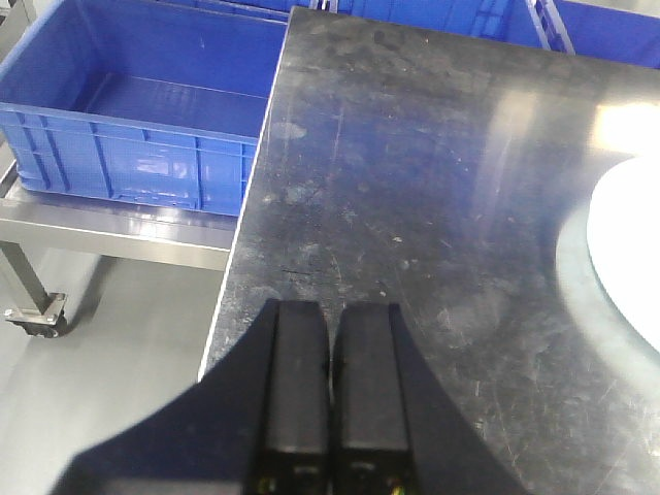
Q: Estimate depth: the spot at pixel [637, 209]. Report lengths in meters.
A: Approximately 0.348 m.
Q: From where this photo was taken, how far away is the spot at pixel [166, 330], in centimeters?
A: 113.9 cm, roughly.
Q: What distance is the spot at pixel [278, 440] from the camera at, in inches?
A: 3.1 in.
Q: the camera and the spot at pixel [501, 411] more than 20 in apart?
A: nope
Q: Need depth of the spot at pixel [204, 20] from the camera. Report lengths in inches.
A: About 35.5 in from the camera.
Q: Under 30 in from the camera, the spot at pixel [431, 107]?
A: yep
